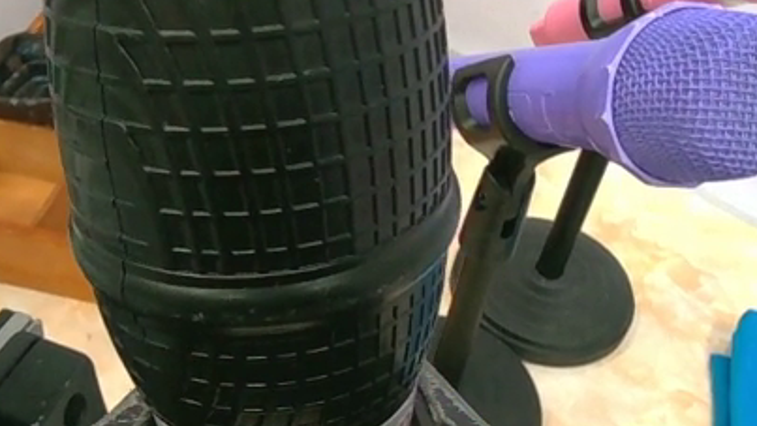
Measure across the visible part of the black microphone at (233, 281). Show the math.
Physical size ≈ 3.7 cm
Endpoints: (96, 297), (445, 258)
Size in pixels = √((445 - 96)² + (297 - 258)²) = 351 px
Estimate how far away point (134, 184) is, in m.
0.074
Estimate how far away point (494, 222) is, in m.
0.337
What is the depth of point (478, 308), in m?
0.387
